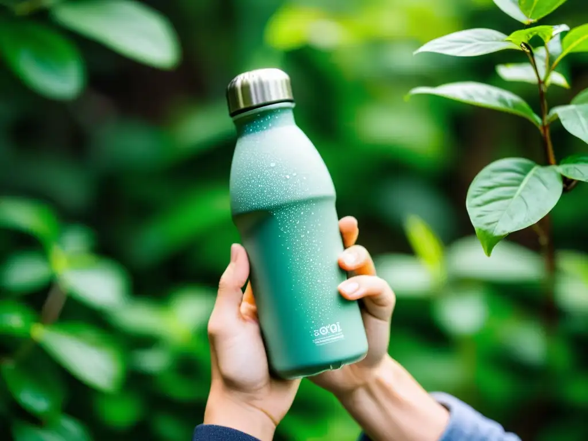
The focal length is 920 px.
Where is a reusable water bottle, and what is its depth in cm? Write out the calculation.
Position in the image: (290, 233)
Endpoints: (252, 71), (318, 372)
Span in the image = sqrt((318 - 252)^2 + (372 - 71)^2) = 308 px
Real span: about 23.6 cm
Distance from the camera = focal length * real span / span in the image = 920 * 23.6 / 308 = 70.5 cm
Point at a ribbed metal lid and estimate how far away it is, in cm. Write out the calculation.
Position in the image: (258, 89)
Endpoints: (226, 98), (289, 81)
Span in the image = sqrt((289 - 226)^2 + (98 - 81)^2) = 65 px
Real span: about 5.0 cm
Distance from the camera = focal length * real span / span in the image = 920 * 5.0 / 65 = 70.8 cm
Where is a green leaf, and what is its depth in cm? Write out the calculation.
Position in the image: (483, 97)
Endpoints: (412, 89), (539, 118)
Span in the image = sqrt((539 - 412)^2 + (118 - 89)^2) = 130 px
Real span: about 9.8 cm
Distance from the camera = focal length * real span / span in the image = 920 * 9.8 / 130 = 69.4 cm
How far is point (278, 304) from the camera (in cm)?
70.4
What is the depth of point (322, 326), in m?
0.694
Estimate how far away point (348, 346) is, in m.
0.697
